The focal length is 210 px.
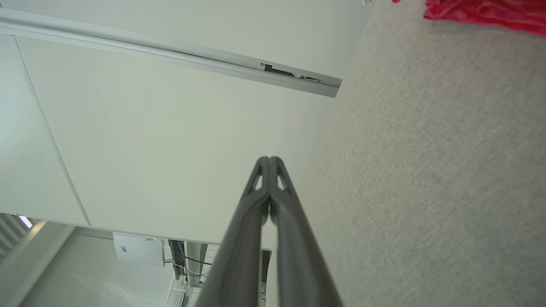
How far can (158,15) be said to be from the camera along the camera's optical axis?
0.55 meters

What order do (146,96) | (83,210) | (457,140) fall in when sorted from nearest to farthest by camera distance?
(457,140)
(146,96)
(83,210)

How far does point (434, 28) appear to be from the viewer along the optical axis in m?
0.17

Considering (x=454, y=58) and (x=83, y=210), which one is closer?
(x=454, y=58)

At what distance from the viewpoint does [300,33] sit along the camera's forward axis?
22.58 inches

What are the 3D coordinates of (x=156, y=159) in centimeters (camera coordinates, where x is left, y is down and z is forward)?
(47.3, 3.7, 85.9)

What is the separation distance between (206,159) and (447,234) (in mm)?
818

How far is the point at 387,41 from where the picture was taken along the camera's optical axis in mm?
241

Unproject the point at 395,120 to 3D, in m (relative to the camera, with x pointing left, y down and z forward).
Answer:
(-0.120, -0.030, 0.201)

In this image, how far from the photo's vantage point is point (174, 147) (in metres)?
0.82

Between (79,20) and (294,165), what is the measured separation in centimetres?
81.6

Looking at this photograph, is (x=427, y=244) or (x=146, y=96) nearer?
(x=427, y=244)

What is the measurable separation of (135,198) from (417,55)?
1175 mm

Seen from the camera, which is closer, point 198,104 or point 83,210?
point 198,104

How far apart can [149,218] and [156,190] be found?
0.25m

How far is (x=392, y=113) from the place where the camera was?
20.8 cm

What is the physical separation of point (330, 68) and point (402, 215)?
55.5 centimetres

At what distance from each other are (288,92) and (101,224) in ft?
4.05

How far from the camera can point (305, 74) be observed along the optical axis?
2.118 feet

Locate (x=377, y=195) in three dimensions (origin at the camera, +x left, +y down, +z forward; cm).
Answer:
(-10.5, 4.5, 20.6)

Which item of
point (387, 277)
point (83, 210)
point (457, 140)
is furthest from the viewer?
point (83, 210)

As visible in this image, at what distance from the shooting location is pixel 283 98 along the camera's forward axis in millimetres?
691

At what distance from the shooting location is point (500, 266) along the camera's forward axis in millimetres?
105
